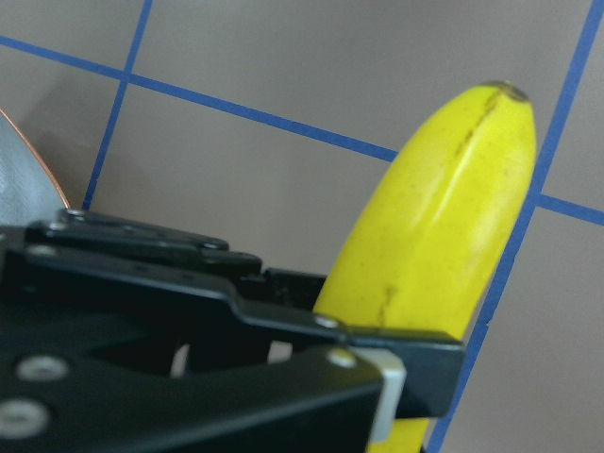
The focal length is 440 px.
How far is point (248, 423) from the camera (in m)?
0.06
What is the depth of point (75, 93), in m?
0.47
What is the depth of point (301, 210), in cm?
39.1
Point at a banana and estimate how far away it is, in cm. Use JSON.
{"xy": [416, 263], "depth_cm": 11.1}
